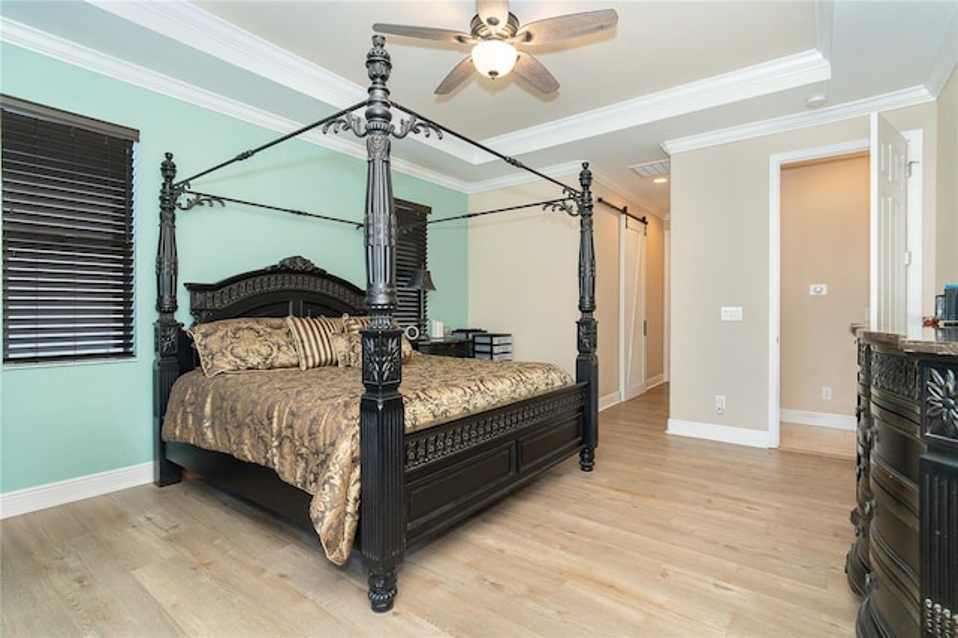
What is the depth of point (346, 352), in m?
3.398
